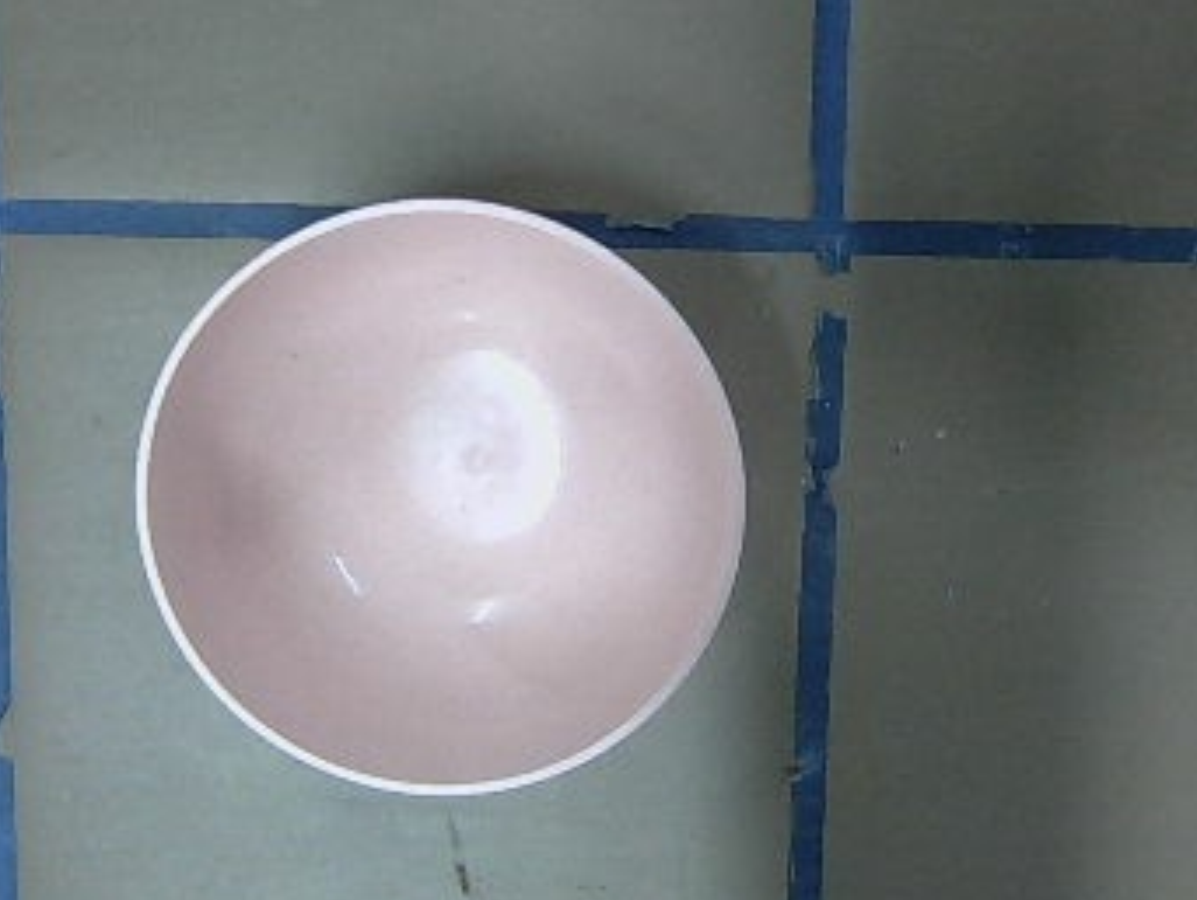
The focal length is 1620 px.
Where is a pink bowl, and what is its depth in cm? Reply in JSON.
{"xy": [446, 488], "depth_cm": 46.2}
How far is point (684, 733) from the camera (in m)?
0.478
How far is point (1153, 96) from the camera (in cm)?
45.2
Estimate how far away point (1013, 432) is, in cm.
46.5
